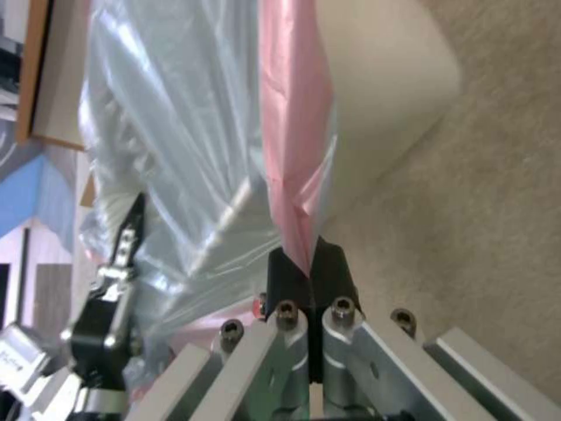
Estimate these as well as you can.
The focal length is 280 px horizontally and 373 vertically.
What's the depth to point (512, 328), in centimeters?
34.0
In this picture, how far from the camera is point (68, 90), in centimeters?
37.0
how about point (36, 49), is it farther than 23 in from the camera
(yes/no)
no
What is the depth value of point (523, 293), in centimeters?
33.4
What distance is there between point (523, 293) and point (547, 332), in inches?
1.5
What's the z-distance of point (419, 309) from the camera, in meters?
0.403
